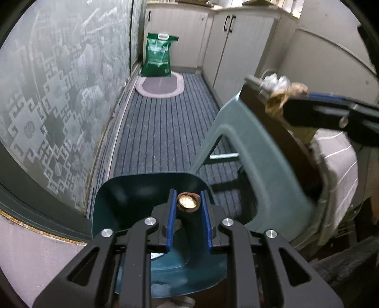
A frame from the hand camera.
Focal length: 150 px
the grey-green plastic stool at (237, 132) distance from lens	223 mm
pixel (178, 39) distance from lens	979 mm
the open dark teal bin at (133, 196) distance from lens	312 mm
